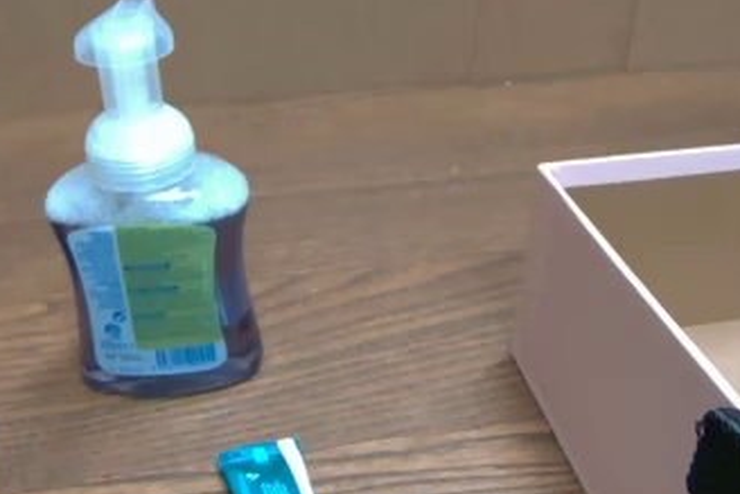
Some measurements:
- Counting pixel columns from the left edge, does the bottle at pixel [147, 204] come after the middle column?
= no
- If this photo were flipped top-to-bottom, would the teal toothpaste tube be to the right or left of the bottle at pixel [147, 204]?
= right
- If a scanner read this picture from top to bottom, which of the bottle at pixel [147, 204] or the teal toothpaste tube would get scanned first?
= the bottle
